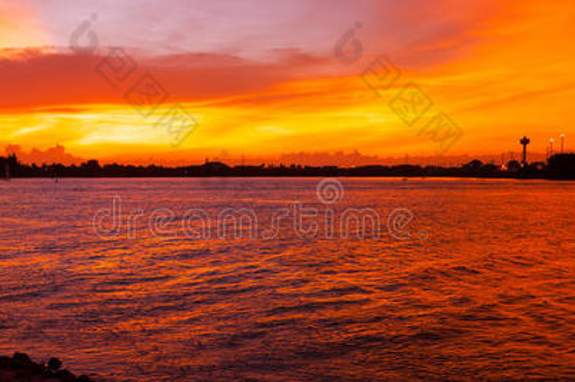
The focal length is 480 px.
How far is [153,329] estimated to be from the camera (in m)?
15.9

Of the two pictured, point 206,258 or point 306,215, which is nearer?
point 206,258

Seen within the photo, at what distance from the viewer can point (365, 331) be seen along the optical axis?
1617 centimetres

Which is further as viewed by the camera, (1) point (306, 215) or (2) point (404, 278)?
(1) point (306, 215)

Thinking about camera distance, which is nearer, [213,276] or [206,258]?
[213,276]

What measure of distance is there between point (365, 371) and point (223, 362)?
12.5ft

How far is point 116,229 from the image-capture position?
174ft

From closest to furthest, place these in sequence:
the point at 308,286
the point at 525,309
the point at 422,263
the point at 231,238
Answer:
the point at 525,309 → the point at 308,286 → the point at 422,263 → the point at 231,238

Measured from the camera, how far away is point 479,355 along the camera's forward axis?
13993 millimetres

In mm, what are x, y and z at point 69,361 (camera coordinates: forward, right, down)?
(12895, -6067, 4745)

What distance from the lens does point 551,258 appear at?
34.4m

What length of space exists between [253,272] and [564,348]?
644 inches

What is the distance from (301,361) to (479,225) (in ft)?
171

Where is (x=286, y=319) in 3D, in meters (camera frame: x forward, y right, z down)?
(17.60, -0.04, 4.77)

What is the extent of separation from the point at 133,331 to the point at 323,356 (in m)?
6.58

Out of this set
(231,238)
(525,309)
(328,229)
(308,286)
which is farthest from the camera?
(328,229)

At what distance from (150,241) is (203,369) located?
31.3 m

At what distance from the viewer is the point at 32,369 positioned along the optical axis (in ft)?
34.6

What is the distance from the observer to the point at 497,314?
61.9ft

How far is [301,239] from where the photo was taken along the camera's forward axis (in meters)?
44.3

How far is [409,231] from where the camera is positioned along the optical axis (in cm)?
5294

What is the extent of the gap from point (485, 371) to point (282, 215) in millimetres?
65847

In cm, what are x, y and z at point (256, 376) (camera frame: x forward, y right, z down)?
(1197, -79, 471)
